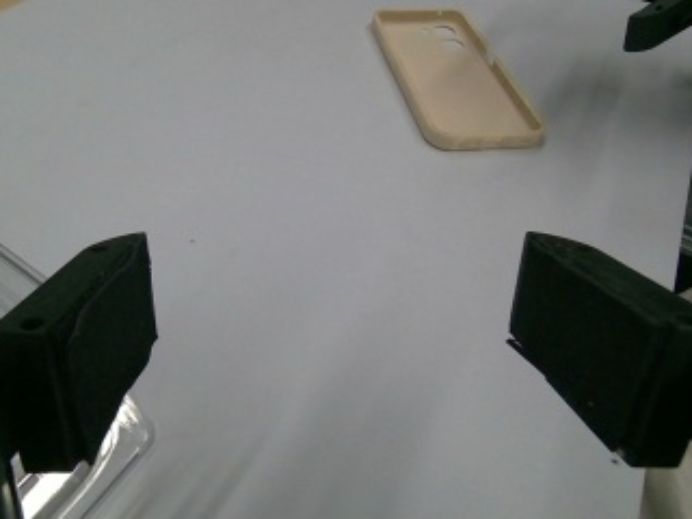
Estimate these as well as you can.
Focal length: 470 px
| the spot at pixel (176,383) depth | 7.5 in |
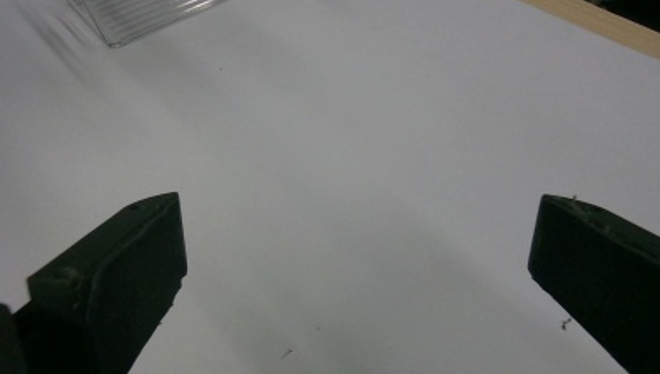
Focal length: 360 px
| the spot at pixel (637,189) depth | 9.5 in |
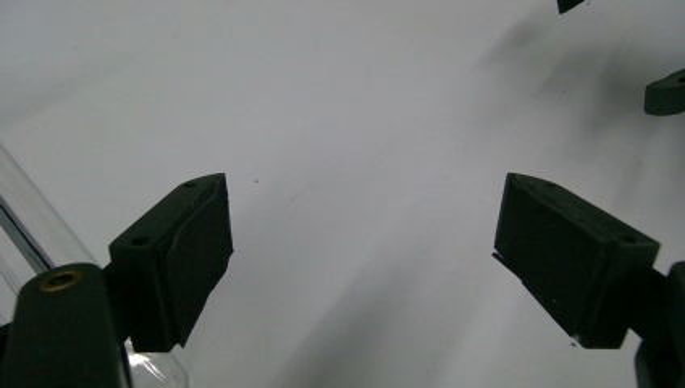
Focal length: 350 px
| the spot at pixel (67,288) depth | 2.5 in |
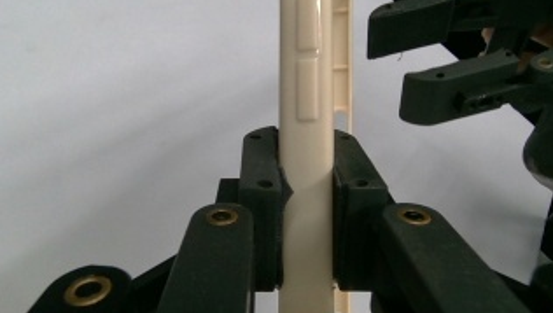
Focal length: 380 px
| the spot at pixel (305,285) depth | 3.5 in |
